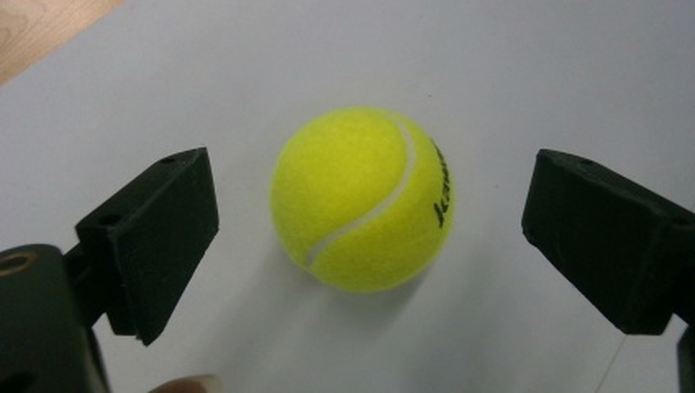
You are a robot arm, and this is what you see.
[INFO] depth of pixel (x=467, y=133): 7.2 in
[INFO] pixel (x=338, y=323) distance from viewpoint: 5.8 in
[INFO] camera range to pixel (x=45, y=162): 6.3 in
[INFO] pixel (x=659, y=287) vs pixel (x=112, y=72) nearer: pixel (x=659, y=287)
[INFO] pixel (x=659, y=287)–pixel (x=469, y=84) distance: 5.9 in
